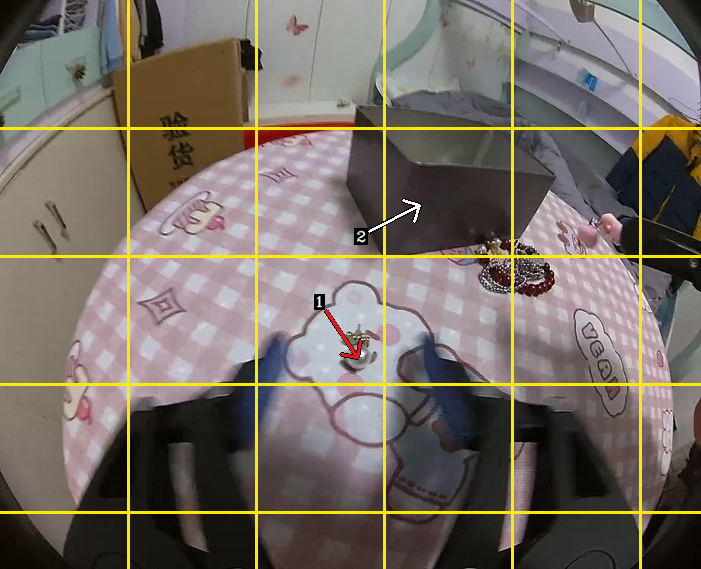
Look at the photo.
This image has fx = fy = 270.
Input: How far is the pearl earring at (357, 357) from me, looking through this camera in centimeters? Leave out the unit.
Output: 12.5
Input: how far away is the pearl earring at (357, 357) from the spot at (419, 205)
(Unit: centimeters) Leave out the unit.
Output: 8.6
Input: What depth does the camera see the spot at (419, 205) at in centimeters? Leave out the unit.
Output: 14.2
